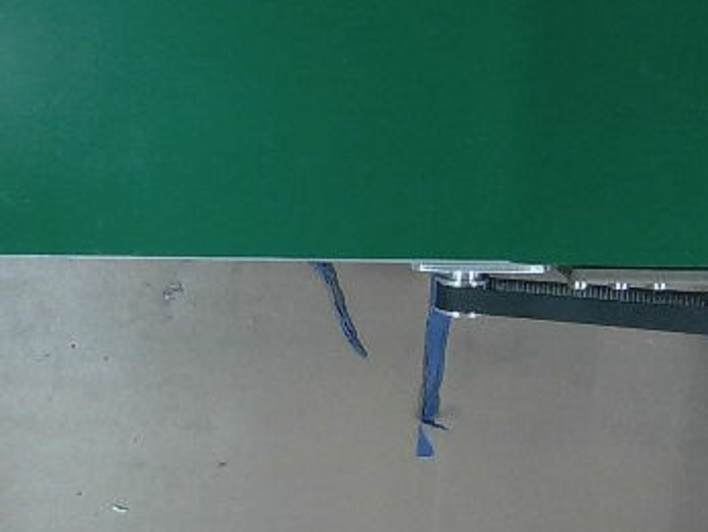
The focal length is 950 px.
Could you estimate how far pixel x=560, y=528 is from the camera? about 450 mm
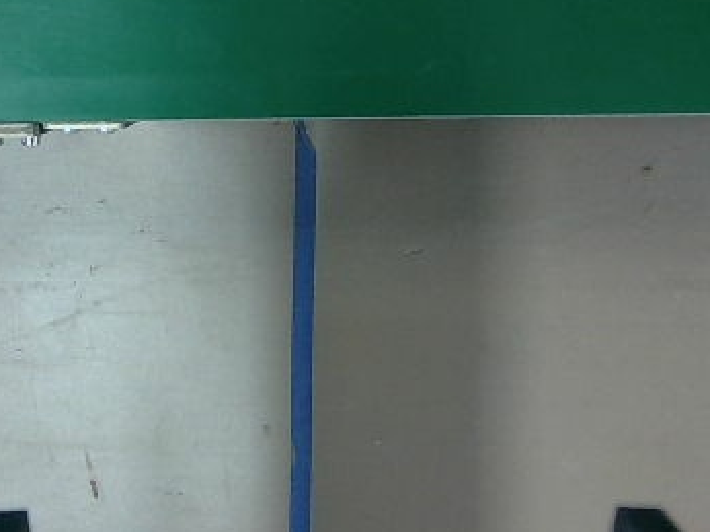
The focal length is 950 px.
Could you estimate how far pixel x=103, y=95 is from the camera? about 363 mm
